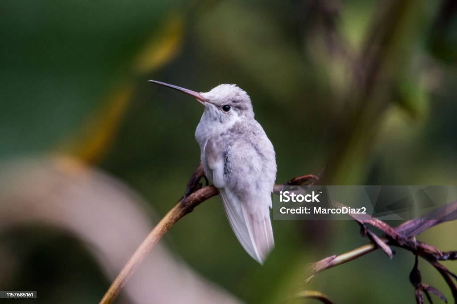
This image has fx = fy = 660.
| the white hummingbird at (238,164) width (real) | 3.0cm |
| the white hummingbird at (238,164) z distance from camera | 27.1cm |
